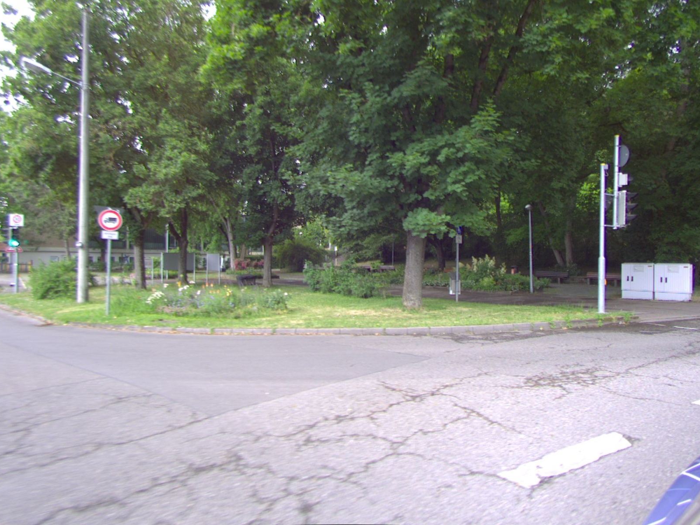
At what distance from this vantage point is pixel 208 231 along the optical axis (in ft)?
135

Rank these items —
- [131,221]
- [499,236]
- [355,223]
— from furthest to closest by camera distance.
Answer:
1. [499,236]
2. [131,221]
3. [355,223]

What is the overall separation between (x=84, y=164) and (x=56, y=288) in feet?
19.5

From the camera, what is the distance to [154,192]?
2202cm

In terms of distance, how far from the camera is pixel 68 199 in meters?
24.3

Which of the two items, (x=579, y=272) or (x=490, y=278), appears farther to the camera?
(x=579, y=272)

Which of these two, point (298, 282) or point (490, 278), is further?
point (298, 282)

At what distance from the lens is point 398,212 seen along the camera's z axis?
12702 millimetres

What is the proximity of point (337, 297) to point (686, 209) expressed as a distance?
636 inches

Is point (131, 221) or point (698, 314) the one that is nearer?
point (698, 314)

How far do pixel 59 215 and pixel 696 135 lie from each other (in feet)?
150

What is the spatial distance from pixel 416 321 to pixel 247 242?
1487 centimetres

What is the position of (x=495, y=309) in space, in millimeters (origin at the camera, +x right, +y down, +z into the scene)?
(4154, 1308, 12451)

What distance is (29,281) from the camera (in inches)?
752

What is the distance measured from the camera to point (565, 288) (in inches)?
904

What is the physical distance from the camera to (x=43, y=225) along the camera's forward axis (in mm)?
39003

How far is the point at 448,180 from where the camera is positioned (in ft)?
36.3

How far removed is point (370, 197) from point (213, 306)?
5378 millimetres

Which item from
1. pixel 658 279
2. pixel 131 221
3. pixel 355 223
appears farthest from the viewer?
pixel 131 221

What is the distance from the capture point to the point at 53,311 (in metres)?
13.8

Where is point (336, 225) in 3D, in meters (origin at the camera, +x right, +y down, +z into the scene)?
(-0.39, -0.99, 12.14)

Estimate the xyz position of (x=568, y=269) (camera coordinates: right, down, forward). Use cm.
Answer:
(1472, 46, 2934)

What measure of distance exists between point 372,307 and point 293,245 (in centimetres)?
3383
